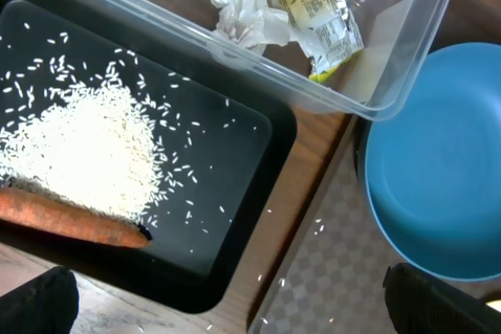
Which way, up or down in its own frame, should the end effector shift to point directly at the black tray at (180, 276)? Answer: Move down.
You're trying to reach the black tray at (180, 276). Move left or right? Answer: Left, that's it.
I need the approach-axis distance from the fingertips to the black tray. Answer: Something like 15.7 centimetres.
